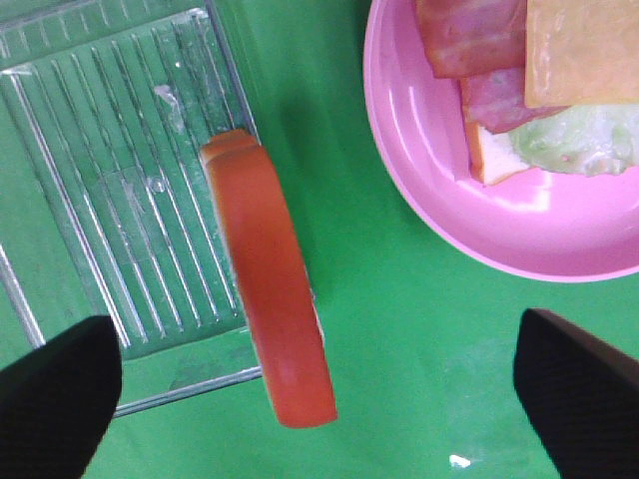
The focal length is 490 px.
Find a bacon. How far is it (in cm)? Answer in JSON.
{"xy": [491, 95], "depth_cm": 23.3}
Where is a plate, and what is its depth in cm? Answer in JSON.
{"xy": [540, 225], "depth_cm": 26.4}
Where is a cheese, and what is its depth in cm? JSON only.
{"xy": [582, 60], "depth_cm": 23.1}
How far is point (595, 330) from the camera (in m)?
0.290
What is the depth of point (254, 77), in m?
0.258
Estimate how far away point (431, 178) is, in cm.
25.9
